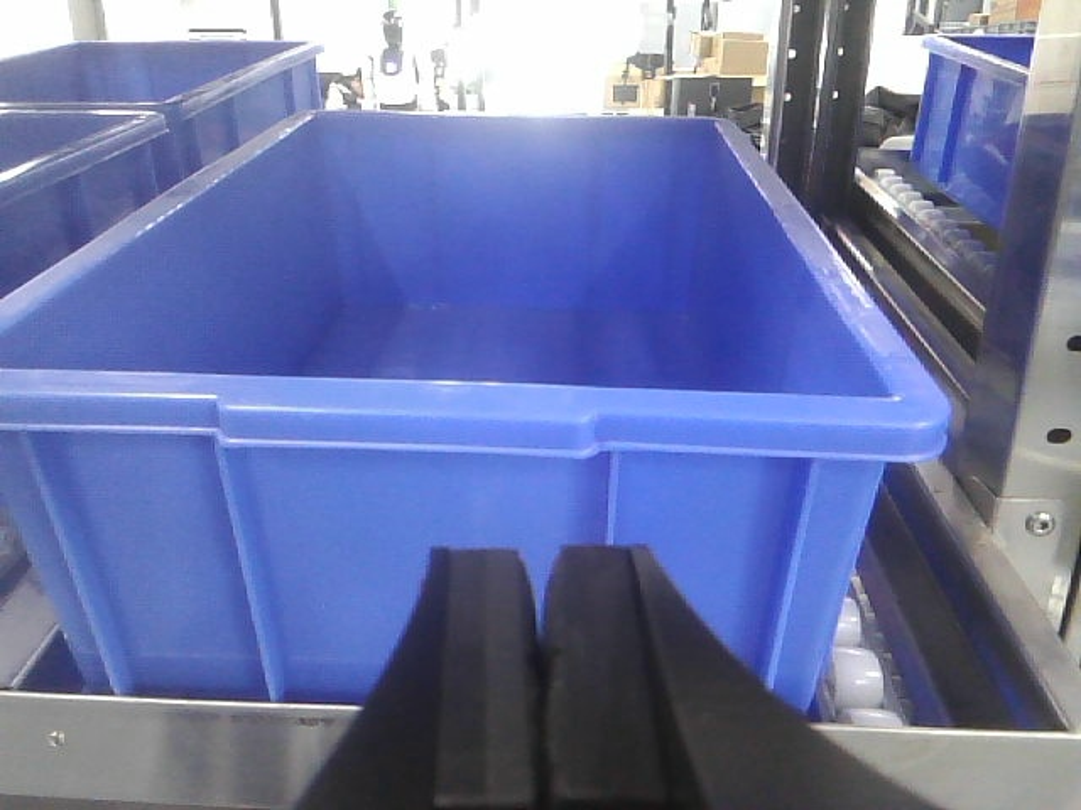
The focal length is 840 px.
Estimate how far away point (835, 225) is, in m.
0.983
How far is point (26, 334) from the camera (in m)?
0.334
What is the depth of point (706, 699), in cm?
7.8
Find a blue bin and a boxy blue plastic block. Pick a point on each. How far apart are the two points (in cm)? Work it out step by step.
Blue bin: at (977, 75), depth ≈ 93.1 cm
Boxy blue plastic block: at (220, 93), depth ≈ 81.0 cm
Gap across the image ≈ 79.0 cm
Depth gap = 93.1 − 81.0 = 12.1 cm
Total distance = √(gap across the image² + depth gap²) = √(79.0² + 12.1²) = 79.9 cm
